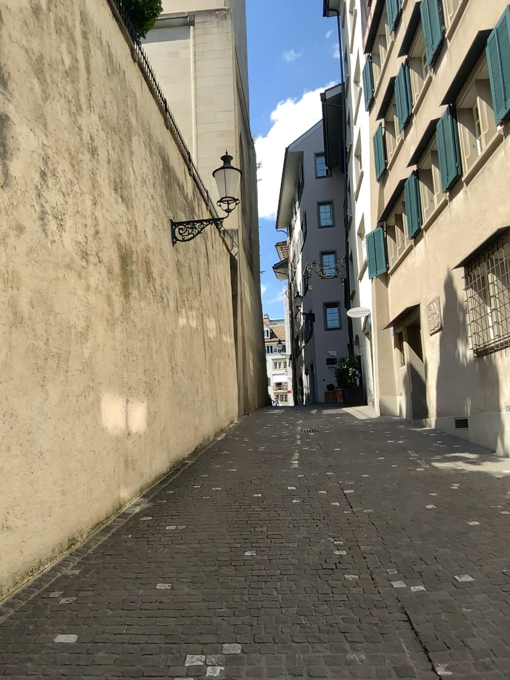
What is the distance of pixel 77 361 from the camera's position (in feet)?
16.0

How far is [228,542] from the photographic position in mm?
4652

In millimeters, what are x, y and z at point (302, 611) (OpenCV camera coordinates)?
(279, 1625, 3381)

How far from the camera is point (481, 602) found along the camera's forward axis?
336 centimetres

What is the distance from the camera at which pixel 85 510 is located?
15.8ft

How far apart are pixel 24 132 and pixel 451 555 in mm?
4454

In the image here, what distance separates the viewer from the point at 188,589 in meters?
3.70

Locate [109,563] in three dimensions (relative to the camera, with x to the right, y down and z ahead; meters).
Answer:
(-1.09, 1.66, 4.20)

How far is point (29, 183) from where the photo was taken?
4.28 m

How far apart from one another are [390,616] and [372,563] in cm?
84

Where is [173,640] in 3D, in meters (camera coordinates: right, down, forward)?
(-0.44, 1.61, 3.02)

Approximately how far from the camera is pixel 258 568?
407cm

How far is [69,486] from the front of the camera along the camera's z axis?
4535 mm

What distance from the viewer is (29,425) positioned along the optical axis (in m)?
4.02

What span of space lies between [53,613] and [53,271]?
2.53 metres
